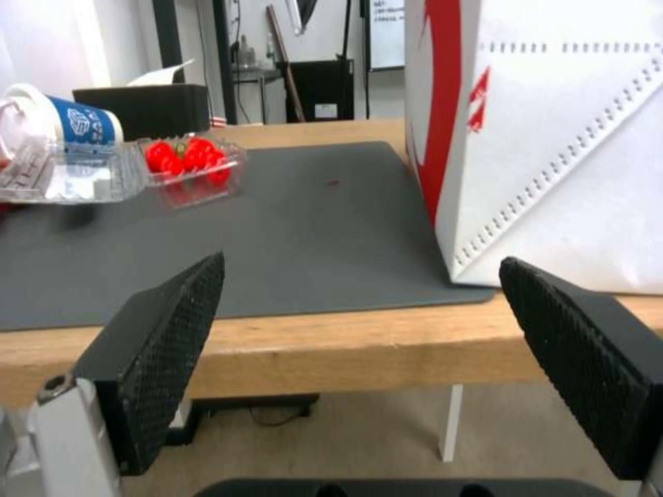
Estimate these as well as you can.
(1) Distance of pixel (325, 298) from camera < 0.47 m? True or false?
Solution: true
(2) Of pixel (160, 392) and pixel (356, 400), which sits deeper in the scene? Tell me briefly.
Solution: Comparing pixel (160, 392) with pixel (356, 400), the object at greater depth is pixel (356, 400).
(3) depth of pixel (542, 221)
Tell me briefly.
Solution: The distance from the camera to pixel (542, 221) is 0.177 m.
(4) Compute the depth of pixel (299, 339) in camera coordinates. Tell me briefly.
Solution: From where the picture was taken, pixel (299, 339) is about 0.168 m away.
